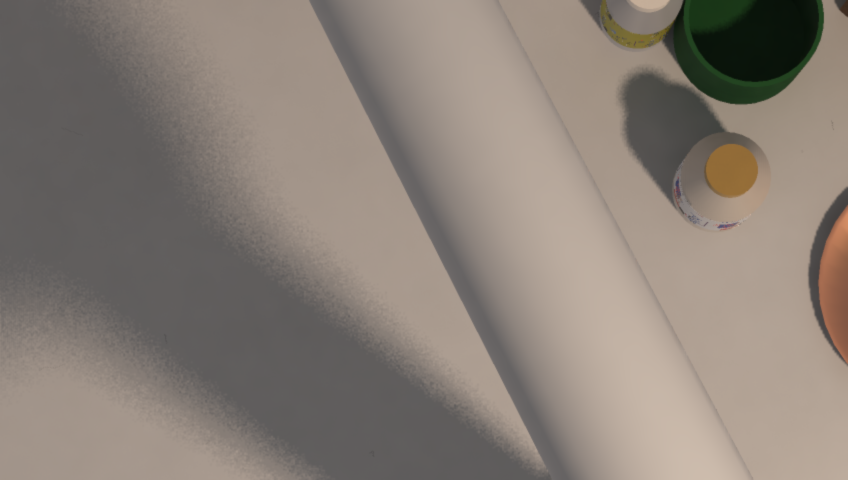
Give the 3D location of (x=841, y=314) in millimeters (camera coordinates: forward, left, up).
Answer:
(2101, -252, -45)

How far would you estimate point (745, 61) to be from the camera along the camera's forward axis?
212.3 centimetres

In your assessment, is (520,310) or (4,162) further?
(4,162)

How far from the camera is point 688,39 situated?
204.5cm

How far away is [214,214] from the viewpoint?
6.950ft

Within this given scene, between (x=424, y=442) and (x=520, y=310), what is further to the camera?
(x=424, y=442)

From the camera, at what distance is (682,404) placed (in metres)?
1.476

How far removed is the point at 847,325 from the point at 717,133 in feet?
0.501

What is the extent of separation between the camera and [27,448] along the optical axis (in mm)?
2106

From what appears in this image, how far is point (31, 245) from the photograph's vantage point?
6.944ft

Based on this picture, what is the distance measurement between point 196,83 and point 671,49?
29.1 centimetres

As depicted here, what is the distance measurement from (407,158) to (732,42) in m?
0.619

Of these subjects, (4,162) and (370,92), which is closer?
(370,92)

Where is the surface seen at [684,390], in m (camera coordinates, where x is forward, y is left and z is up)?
(1.483, -0.111, -0.064)

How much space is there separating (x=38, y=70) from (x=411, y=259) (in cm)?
25.5

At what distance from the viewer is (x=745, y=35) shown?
212.5 cm

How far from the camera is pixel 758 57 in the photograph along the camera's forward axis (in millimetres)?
2123
